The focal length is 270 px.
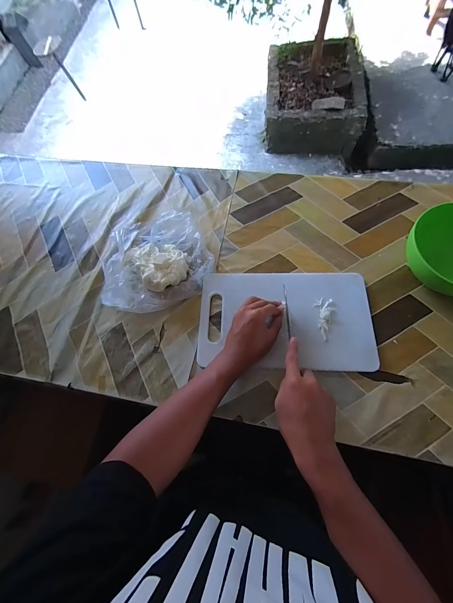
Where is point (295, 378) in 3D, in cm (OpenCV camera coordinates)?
(10.2, 11.4, 39.7)

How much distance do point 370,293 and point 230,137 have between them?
208.6 centimetres

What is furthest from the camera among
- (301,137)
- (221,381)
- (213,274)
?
(301,137)

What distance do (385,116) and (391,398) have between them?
234.5 centimetres

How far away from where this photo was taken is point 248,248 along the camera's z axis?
1.995 feet

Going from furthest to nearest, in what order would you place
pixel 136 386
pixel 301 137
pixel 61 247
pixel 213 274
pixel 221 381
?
pixel 301 137
pixel 61 247
pixel 213 274
pixel 136 386
pixel 221 381

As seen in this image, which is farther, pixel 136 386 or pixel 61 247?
pixel 61 247

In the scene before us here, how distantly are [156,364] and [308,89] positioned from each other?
2.388m

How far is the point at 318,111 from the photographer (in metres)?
1.854

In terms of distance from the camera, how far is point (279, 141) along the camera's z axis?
6.522 ft

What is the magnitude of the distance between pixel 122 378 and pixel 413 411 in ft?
1.694

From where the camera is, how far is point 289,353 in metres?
0.442

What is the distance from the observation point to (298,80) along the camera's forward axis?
2.059 m

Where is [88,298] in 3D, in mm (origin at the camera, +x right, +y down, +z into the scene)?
(-293, -6, 571)

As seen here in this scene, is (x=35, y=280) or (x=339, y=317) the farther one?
(x=35, y=280)

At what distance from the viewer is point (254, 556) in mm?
288

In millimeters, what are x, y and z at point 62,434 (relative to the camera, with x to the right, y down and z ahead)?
(-520, 422, 854)

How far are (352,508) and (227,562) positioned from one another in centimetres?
16.4

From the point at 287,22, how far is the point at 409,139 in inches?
47.54

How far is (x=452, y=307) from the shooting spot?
0.516 metres

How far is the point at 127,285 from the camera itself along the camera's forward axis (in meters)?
0.562

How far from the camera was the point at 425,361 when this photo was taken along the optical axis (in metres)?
0.481
